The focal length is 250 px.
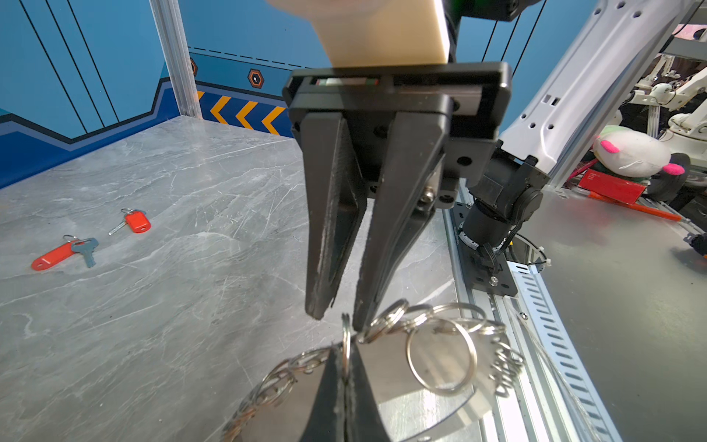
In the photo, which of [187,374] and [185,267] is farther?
[185,267]

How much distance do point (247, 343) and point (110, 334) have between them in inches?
5.31

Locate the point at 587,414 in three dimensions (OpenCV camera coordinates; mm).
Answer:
(239, 182, 243)

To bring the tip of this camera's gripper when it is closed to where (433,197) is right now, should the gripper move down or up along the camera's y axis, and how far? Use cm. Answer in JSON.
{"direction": "up", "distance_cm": 6.0}

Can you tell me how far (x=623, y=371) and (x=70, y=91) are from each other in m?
0.954

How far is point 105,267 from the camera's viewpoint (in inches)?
11.96

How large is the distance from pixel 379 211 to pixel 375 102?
4.3 centimetres

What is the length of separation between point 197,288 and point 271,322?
100 millimetres

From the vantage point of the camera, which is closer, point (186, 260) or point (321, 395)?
point (321, 395)

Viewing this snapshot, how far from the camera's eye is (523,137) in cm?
31.1

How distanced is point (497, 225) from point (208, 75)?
2.566 ft

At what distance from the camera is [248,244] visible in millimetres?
359

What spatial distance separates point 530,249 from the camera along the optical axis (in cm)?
42.3

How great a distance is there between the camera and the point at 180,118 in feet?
2.194

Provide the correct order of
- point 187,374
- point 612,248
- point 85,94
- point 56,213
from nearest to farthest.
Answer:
point 187,374, point 56,213, point 612,248, point 85,94

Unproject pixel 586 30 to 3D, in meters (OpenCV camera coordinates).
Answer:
(0.271, -0.194, 0.277)

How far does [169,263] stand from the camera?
32.0 cm

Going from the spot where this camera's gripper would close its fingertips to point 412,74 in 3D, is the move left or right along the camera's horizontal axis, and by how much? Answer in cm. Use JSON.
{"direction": "right", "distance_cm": 2.8}

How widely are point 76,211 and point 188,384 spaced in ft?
1.081

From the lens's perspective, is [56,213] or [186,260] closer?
[186,260]

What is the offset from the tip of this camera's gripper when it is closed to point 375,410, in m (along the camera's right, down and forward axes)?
(0.009, -0.005, -0.031)

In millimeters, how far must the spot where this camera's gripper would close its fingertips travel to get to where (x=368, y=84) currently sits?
105

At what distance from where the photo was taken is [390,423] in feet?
0.720

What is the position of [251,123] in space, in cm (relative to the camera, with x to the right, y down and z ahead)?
(-27.5, -25.5, 73.4)

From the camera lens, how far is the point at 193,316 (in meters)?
0.271

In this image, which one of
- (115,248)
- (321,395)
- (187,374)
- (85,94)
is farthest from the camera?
(85,94)

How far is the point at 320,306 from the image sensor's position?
0.102 meters
